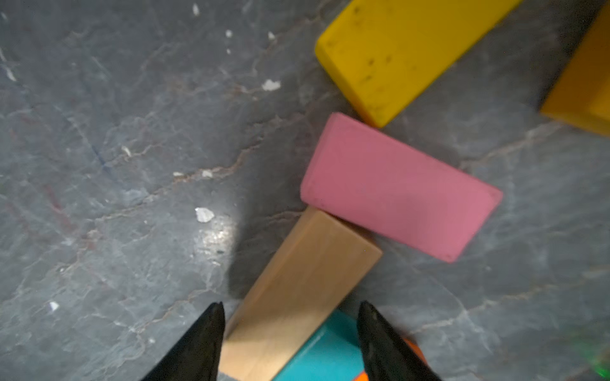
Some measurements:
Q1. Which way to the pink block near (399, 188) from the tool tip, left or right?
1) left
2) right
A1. 2

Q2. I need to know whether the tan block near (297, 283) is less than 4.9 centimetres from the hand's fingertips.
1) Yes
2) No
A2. 1

